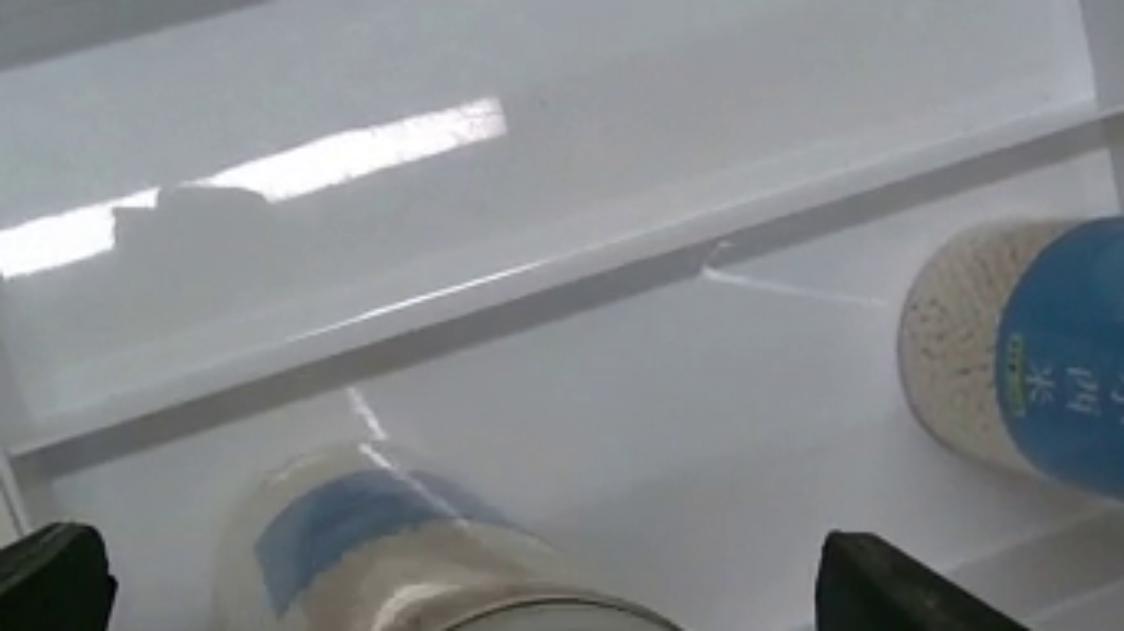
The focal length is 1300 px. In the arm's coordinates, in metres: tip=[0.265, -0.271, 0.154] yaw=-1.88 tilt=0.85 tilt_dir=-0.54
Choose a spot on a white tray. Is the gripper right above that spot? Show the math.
White tray: pixel (478, 37)
Where the gripper would land: (336, 457)
Offset right in the picture ≈ 0.033 m
Offset up in the picture ≈ 0.088 m
Picture right, in the arm's axes = (cos(yaw), sin(yaw)) = (cos(-1.88), sin(-1.88)) = (-0.304, -0.953)
Picture up, in the arm's axes = (-sin(yaw), cos(yaw)) = (0.953, -0.304)
Move = offset right * picture right + offset up * picture up = 0.033 * (-0.304, -0.953) + 0.088 * (0.953, -0.304) = (0.074, -0.058) m
Target = tip + move = (0.265, -0.271) + (0.074, -0.058) = (0.339, -0.329) m
Length of the move = sqrt(0.074^2 + (-0.058)^2) = 0.094 m
Lined up (within 0.02 m)? 0.094 >= 0.02, so no
